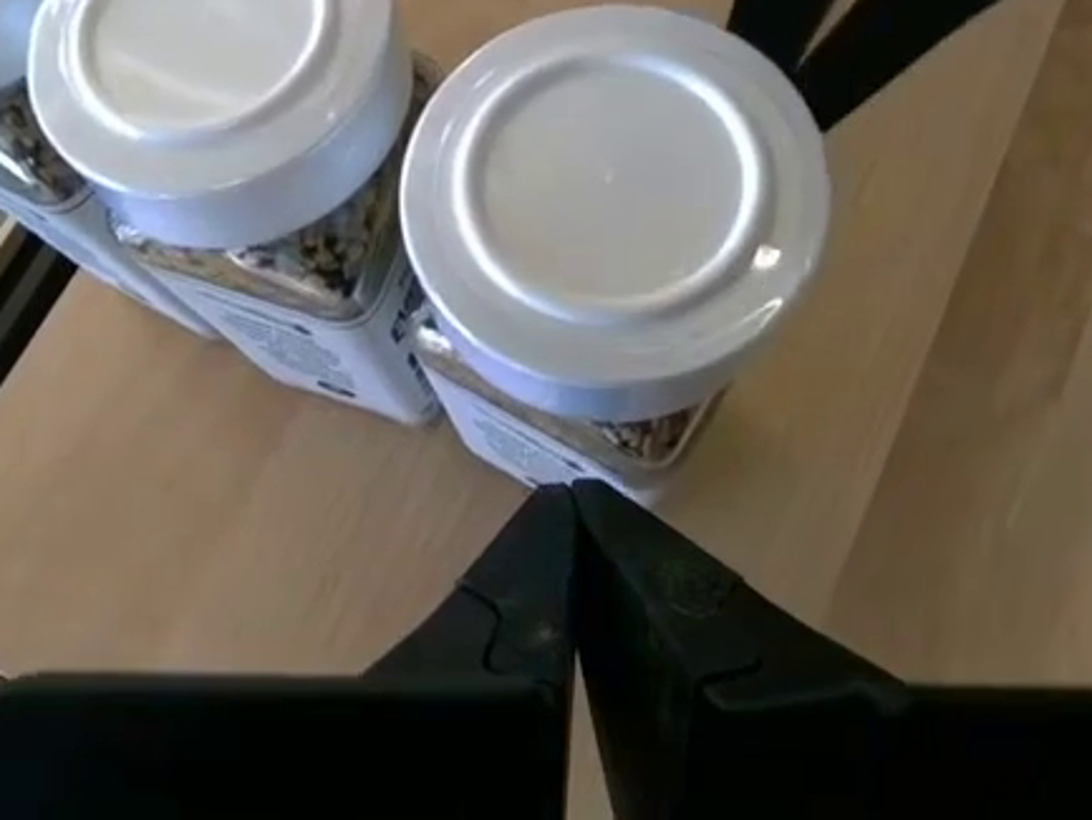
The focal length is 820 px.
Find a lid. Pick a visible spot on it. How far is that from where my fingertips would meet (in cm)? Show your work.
Where the fingertips would meet: pixel (563, 515), depth ≈ 11.0 cm
Lid: pixel (619, 177), depth ≈ 8.2 cm
Forward = object depth − fingertip depth = 8.2 − 11.0 = -2.8 cm
Right of the fingertips ≈ 0.3 cm
Down from the fingertips ≈ -3.9 cm
Distance = √(forward² + right² + down²) = √((-2.8)² + 0.3² + (-3.9)²) = 4.8 cm
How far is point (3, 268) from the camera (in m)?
0.238
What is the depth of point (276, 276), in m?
0.110
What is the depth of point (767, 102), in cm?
8.3
